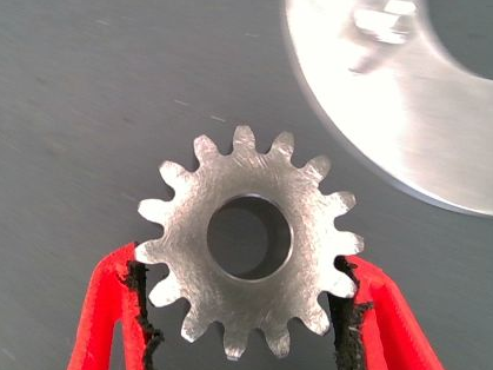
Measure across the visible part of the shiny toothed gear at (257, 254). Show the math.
True size ≈ 3.6 cm
Edges: (195, 170), (316, 333)
Size in the image = √((316 − 195)² + (333 − 170)²) = 203 px
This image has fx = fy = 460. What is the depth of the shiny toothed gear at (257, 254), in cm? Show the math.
Distance = focal length × true size / size in the image = 460 × 3.6 / 203 = 8.2 cm
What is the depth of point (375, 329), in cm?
7.4
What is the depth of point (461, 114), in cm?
14.1
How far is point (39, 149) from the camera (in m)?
0.134
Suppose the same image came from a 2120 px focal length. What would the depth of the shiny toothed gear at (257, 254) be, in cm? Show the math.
Distance = focal length × true size / size in the image = 2120 × 3.6 / 203 = 37.6 cm
